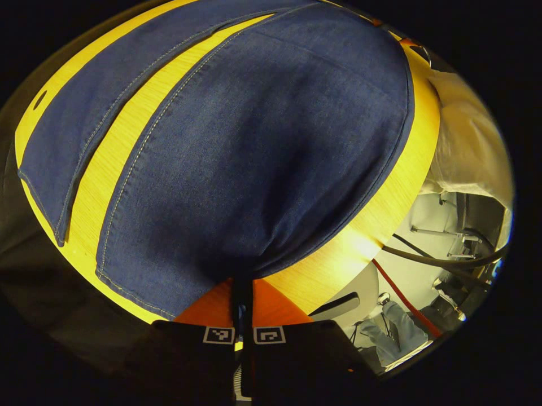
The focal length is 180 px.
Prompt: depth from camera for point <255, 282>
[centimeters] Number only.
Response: 11.2

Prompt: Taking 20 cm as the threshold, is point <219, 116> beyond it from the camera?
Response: No

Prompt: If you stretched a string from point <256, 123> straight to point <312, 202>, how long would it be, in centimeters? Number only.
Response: 6.6

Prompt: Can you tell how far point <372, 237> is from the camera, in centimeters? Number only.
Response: 12.3

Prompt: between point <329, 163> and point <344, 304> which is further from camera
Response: point <344, 304>

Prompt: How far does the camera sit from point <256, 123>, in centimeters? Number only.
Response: 10.1

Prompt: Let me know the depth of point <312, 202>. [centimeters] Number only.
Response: 11.2

